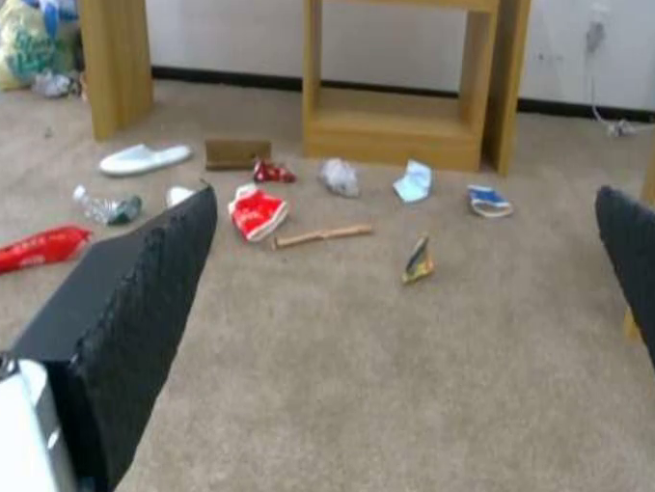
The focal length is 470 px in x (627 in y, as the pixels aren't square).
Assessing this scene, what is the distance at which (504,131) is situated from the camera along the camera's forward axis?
1.436 metres

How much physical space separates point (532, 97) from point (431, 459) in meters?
1.700

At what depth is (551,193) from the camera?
4.659ft

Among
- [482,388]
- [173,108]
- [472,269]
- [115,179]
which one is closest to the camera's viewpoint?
[482,388]

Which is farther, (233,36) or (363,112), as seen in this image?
(233,36)

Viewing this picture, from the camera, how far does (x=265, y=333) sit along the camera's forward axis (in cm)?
91.6

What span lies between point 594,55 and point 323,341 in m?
1.762

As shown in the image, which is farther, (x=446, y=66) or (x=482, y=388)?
(x=446, y=66)

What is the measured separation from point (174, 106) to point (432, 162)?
1059 mm

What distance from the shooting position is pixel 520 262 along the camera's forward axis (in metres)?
1.116

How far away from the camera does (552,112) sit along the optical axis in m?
2.039

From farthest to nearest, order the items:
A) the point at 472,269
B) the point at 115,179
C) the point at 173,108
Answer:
the point at 173,108
the point at 115,179
the point at 472,269

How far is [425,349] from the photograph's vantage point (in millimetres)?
890

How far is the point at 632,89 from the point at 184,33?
204.0cm

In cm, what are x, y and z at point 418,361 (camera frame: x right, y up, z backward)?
(16.9, -16.0, -86.4)

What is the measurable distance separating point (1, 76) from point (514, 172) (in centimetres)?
201.3

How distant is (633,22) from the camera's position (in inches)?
73.42

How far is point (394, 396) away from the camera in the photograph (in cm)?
80.6

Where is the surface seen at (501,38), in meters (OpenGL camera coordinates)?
(0.569, 0.512, -1.449)

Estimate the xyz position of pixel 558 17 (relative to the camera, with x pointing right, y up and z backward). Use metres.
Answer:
(1.005, 0.747, -1.895)

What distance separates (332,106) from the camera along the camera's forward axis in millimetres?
1658

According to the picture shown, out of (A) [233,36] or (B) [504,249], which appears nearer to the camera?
(B) [504,249]

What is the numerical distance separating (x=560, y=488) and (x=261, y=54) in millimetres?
1805
